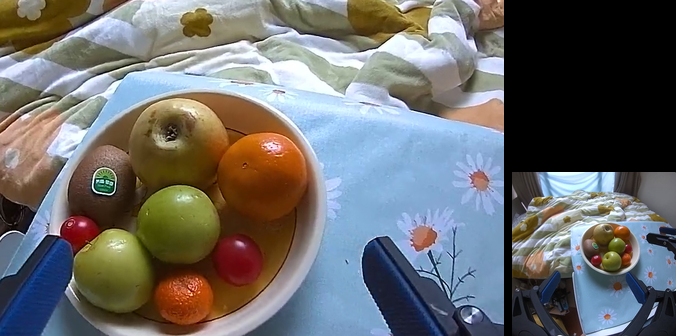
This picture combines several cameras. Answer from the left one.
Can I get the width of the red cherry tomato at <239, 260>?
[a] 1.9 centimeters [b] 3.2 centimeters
b
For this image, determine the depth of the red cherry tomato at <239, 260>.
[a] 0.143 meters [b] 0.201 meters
b
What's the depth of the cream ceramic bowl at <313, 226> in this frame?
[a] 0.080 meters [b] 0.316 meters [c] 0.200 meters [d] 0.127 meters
c
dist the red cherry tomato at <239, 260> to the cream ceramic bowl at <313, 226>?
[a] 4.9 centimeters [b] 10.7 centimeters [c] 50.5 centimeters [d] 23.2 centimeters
a
